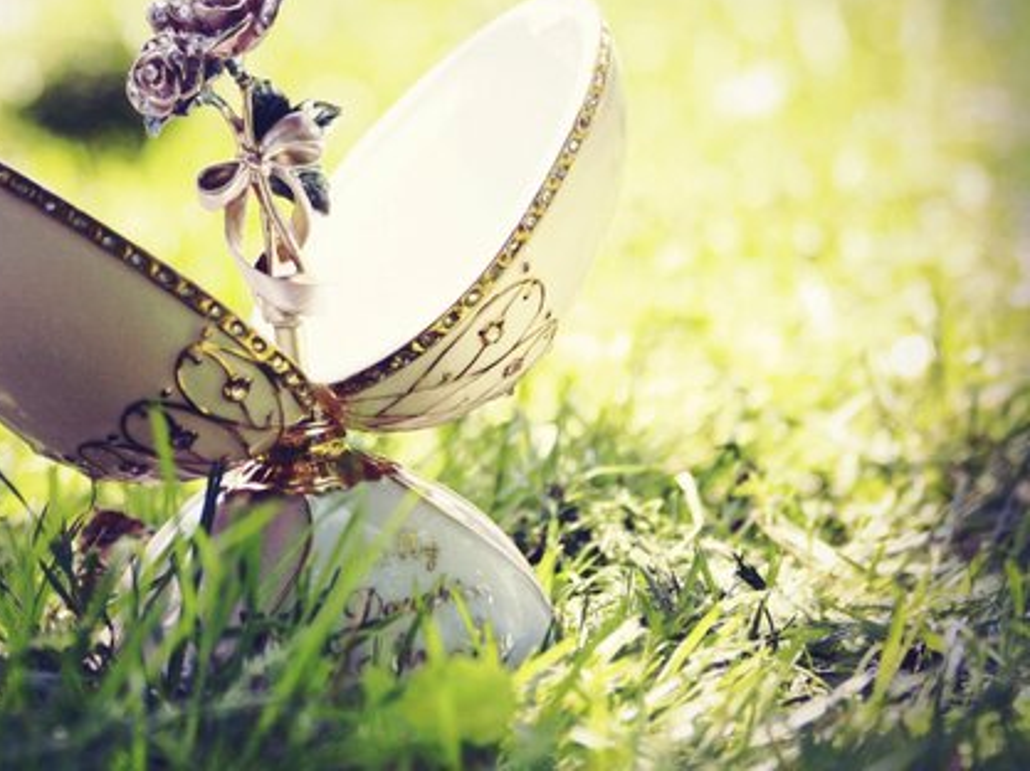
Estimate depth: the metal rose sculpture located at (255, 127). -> 54.1 cm
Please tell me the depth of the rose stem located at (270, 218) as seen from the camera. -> 54.2 cm
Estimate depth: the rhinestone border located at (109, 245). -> 51.5 cm
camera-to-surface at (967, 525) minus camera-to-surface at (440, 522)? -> 11.3 cm
